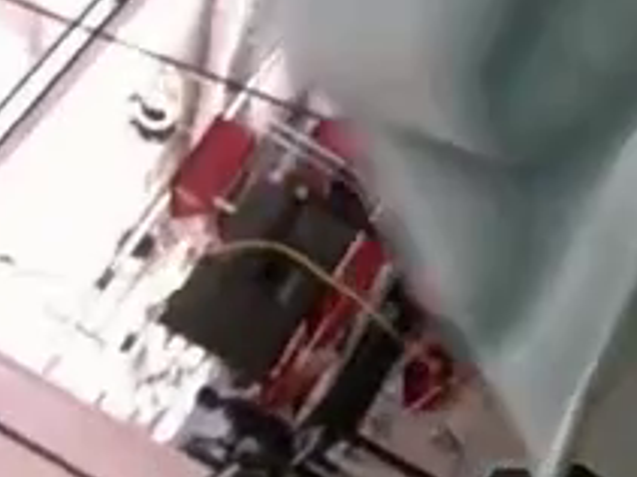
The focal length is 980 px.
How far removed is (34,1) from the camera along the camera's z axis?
3782 mm

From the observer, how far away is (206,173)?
166.47 inches

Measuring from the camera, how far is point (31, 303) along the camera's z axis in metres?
3.782

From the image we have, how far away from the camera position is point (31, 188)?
152.25 inches

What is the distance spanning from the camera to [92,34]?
3.976 metres

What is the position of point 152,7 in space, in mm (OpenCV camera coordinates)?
(-630, -897, 4077)

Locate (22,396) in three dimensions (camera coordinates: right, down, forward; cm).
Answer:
(-96.3, 53.1, 335.6)

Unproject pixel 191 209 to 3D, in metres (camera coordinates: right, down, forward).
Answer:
(-0.506, -0.109, 4.197)

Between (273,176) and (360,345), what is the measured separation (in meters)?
0.604

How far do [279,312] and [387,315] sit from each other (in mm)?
343

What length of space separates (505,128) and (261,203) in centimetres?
295.0

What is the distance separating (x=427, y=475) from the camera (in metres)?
3.131

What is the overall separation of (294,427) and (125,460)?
561 mm

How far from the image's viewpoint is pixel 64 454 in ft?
10.527

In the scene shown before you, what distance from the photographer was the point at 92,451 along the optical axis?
3237mm

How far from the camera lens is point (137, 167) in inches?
160.90
